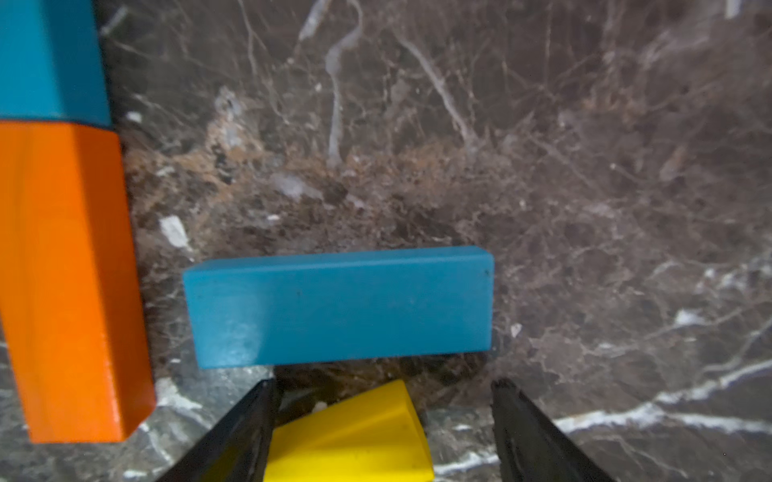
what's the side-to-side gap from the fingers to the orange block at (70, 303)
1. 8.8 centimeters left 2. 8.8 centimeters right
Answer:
1
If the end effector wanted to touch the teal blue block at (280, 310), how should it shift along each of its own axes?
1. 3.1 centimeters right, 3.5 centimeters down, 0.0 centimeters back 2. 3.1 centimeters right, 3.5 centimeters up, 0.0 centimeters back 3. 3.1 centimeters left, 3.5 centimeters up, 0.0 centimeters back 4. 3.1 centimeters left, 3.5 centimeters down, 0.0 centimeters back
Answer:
3
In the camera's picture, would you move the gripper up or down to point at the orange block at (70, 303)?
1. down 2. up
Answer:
2
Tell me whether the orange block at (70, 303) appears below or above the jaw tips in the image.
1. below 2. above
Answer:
2
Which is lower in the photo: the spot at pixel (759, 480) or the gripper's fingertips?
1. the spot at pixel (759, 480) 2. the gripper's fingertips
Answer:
1
